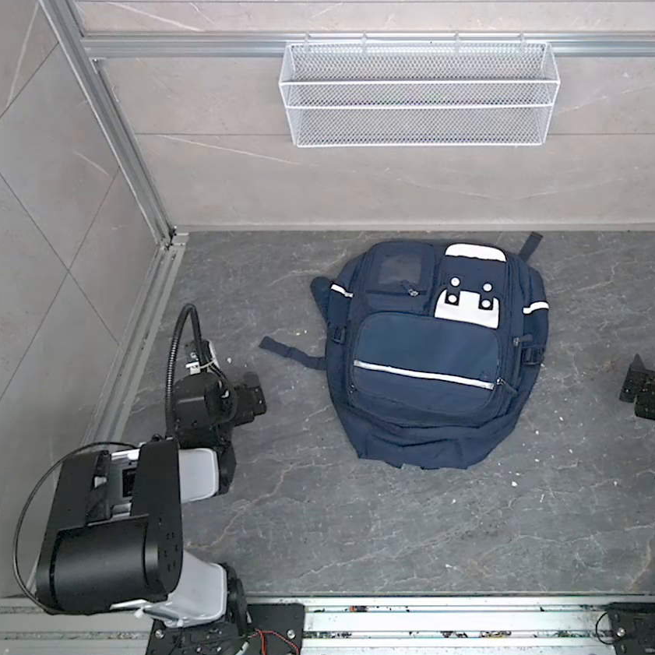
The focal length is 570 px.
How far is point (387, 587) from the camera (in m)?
0.80
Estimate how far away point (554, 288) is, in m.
1.14
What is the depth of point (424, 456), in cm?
87.1
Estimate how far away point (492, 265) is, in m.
1.06
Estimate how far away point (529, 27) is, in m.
0.93
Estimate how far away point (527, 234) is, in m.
1.23
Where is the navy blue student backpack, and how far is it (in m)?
(432, 353), 0.940 m
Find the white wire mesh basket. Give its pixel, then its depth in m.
(480, 100), 0.897 m
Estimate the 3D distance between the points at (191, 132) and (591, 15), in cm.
74.2
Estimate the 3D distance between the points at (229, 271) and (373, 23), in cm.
55.7
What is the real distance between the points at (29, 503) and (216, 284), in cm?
71.6
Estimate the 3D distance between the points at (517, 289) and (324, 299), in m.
0.36
